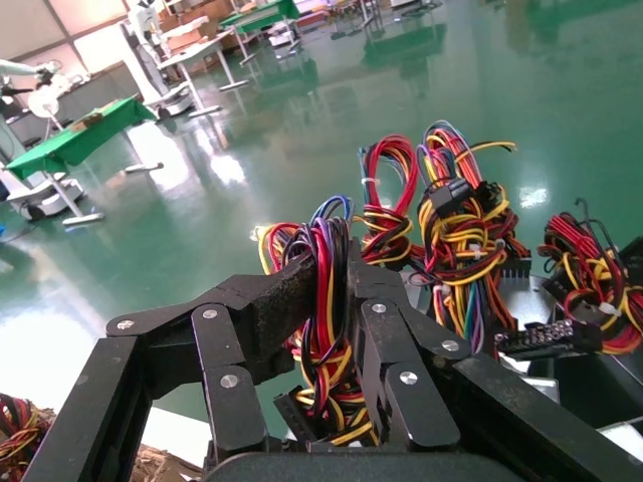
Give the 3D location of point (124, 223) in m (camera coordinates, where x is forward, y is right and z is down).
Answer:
(3.322, -1.526, -0.135)

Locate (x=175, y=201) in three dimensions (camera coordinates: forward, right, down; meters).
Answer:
(3.326, -1.124, -0.304)

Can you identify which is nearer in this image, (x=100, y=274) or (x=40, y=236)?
(x=100, y=274)

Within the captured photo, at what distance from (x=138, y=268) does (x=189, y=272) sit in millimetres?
458

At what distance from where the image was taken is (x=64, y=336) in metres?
2.31

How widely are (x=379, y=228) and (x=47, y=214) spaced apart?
4.44m

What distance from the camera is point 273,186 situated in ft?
9.93

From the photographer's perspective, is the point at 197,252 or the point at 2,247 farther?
the point at 2,247

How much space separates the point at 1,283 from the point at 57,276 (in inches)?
24.61

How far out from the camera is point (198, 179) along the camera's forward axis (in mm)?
3551

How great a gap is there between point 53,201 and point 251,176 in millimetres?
2045

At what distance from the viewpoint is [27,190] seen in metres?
3.93

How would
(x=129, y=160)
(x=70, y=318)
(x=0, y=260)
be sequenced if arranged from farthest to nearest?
(x=129, y=160) > (x=0, y=260) > (x=70, y=318)

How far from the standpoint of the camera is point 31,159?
10.526 ft

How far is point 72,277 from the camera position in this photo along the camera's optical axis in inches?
112.73

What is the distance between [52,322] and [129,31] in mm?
4332

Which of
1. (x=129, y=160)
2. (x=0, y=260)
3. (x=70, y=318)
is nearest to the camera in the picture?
(x=70, y=318)

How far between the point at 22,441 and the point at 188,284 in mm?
1986

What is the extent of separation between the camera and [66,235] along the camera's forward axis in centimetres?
349.0

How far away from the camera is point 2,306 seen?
2.84m

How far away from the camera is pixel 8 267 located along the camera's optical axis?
131.75 inches

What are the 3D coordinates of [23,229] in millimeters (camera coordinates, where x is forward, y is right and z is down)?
(3975, -2793, -108)
